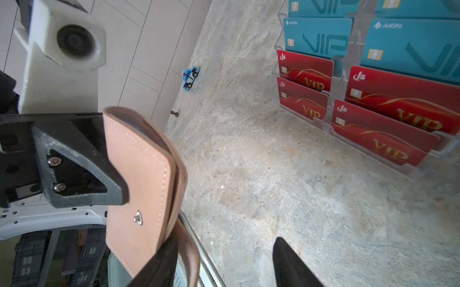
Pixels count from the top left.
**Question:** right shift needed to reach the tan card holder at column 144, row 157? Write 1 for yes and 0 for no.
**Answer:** 0

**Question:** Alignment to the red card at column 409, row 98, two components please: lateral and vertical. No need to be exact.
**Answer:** right: 16 cm, up: 7 cm

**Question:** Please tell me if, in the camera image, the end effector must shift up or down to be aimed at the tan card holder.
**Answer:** up

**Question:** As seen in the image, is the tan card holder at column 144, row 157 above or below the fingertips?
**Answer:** above

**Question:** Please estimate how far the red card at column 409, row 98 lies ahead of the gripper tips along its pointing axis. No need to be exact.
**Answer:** 8 cm

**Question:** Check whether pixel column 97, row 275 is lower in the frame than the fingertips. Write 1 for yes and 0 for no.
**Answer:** 1

